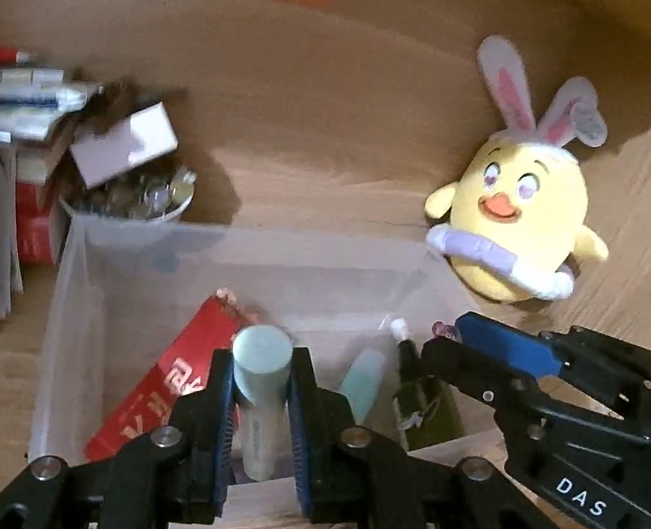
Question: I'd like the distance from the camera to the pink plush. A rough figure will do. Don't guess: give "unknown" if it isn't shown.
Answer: unknown

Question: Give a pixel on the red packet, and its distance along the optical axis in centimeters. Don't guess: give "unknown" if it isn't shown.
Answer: 159,392, 19cm

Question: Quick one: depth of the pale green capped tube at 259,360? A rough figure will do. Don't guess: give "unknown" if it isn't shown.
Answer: The depth is 11cm.

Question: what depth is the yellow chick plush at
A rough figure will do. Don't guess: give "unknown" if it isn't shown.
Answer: Roughly 35cm from the viewpoint.

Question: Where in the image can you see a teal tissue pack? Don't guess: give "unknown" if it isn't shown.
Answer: unknown

